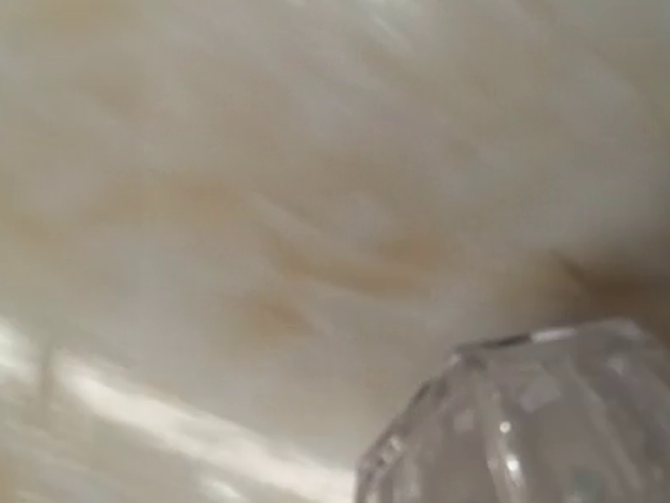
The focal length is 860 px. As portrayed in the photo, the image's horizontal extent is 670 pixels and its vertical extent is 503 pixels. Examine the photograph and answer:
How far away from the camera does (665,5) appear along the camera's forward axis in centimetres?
13.3

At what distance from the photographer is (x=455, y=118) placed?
14.2 centimetres

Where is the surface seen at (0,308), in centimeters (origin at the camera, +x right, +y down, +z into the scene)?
(-6.6, 1.1, 16.3)

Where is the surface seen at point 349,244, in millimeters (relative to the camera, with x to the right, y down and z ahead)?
(2, -1, 148)

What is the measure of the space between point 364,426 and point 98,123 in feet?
0.24

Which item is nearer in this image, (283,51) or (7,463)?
(283,51)

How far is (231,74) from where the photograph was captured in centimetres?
14.9

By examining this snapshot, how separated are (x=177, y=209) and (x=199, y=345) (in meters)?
0.03

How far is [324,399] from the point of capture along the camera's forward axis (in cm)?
15.2

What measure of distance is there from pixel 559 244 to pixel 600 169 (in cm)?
1.4

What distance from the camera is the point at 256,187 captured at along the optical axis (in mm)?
150

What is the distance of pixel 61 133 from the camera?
0.511ft

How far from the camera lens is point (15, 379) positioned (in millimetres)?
164

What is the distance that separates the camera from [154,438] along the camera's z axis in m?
0.16

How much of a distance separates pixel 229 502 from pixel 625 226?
8.8 centimetres

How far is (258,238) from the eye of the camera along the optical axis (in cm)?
15.1

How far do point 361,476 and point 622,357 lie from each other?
51 mm

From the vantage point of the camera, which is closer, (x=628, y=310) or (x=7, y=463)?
(x=628, y=310)

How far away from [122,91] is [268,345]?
0.05 meters

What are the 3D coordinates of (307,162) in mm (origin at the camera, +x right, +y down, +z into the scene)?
(-5, -15, 148)
